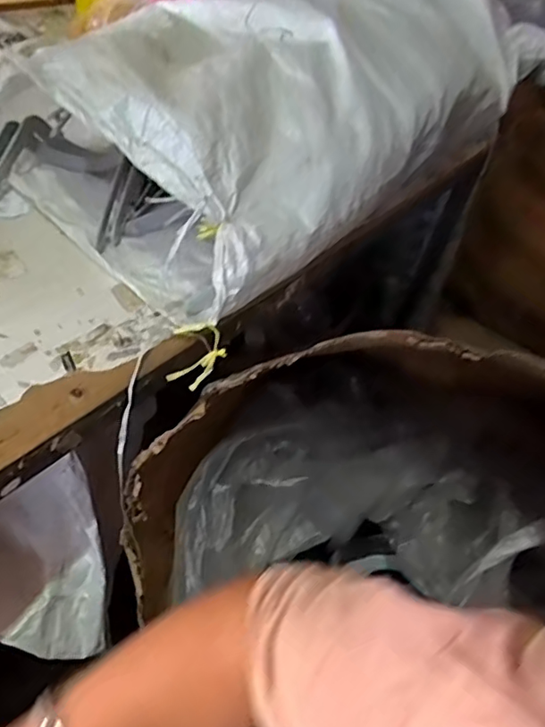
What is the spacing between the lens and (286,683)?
316 mm

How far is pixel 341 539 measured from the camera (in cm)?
90.6

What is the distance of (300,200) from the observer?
24.63 inches

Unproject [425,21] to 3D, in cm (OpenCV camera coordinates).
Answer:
(23.6, -52.9, 87.6)

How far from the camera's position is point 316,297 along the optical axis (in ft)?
4.56

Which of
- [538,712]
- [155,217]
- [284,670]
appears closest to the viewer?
[538,712]

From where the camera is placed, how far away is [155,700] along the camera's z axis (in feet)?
1.07

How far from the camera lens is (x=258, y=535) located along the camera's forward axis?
72.5 cm

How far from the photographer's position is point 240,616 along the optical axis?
35.1 centimetres

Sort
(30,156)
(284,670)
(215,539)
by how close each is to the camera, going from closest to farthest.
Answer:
(284,670) < (215,539) < (30,156)

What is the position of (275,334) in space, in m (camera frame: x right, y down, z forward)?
(0.006, -0.067, 1.326)

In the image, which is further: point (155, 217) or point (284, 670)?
point (155, 217)

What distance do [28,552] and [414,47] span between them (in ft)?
2.70

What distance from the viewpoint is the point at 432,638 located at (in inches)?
9.57

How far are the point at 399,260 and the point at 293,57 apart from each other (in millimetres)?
814

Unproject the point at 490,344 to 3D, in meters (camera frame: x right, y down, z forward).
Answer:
(0.755, -0.067, 2.021)

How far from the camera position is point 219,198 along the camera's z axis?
1.825ft

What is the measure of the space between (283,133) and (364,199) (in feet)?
0.41

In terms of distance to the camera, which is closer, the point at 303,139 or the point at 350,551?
the point at 303,139

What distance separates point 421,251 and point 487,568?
0.91 m

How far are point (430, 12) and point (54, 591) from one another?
998 millimetres

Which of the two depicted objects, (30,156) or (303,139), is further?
(30,156)

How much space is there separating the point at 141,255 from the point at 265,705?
0.50 meters
